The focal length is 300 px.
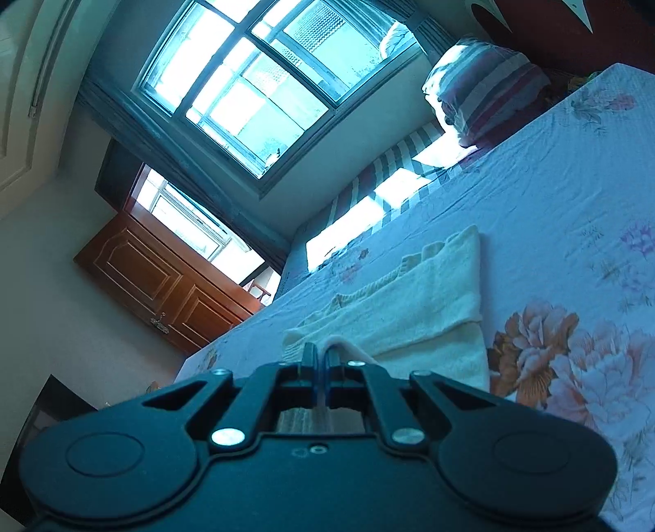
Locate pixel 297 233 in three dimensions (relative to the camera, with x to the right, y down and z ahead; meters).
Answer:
(-0.183, -0.352, 2.357)

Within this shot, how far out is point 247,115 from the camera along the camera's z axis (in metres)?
2.058

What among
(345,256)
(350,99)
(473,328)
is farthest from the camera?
(350,99)

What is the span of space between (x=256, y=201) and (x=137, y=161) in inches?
47.43

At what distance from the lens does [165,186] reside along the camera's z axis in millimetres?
4183

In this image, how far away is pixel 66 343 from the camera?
6.010 ft

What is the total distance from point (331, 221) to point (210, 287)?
1709 mm

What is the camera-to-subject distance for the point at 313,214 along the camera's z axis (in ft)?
7.566

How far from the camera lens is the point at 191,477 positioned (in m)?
0.042

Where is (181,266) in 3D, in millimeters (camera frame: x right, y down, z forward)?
(-1415, -121, 2861)

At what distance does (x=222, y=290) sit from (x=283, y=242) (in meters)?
1.096

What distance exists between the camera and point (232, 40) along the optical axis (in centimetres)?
156.9

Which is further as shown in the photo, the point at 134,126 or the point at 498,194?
the point at 134,126

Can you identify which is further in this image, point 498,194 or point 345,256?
point 345,256

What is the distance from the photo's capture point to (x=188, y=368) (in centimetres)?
113.8

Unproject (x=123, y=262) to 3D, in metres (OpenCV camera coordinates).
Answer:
(-1.852, -0.151, 2.431)

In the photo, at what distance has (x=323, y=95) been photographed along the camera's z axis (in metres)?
1.776

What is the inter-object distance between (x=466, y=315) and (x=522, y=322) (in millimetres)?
69

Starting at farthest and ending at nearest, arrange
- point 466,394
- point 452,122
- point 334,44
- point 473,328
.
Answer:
point 334,44, point 452,122, point 473,328, point 466,394

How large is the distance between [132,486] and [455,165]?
1.314 m

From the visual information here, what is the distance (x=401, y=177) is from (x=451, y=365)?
1326 millimetres

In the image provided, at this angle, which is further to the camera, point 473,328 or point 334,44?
point 334,44

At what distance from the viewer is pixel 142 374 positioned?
223.7 cm
